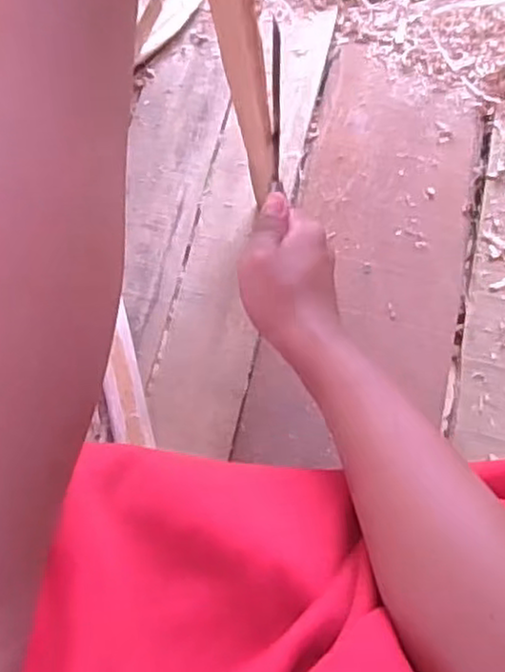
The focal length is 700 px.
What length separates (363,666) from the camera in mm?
366

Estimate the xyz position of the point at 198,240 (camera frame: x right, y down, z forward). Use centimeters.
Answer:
(-5.2, -9.3, 67.0)

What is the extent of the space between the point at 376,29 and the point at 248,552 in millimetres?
581

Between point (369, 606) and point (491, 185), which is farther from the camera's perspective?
point (491, 185)

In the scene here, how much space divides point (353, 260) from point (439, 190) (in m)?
0.117

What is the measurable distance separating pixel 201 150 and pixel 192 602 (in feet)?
1.499

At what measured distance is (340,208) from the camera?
27.23 inches

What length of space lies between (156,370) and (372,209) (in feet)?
0.869

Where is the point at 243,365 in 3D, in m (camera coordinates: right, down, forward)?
(-0.009, 0.025, 0.630)

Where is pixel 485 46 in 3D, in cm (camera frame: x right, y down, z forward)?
(24.7, -30.9, 73.9)

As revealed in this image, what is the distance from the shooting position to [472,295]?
0.665m

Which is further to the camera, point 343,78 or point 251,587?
point 343,78

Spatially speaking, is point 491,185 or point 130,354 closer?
point 130,354

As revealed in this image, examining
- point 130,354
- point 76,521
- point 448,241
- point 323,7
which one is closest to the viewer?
point 76,521

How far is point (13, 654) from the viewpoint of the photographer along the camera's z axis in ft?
0.603

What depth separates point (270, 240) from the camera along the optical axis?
493 mm

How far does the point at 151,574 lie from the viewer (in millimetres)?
385

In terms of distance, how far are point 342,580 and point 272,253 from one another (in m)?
0.215

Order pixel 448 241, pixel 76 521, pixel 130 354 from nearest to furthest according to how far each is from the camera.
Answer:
pixel 76 521 < pixel 130 354 < pixel 448 241

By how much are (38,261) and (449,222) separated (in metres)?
0.574

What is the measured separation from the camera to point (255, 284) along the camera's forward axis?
0.484m

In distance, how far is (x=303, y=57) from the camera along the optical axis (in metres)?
0.736

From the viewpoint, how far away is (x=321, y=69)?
731 millimetres
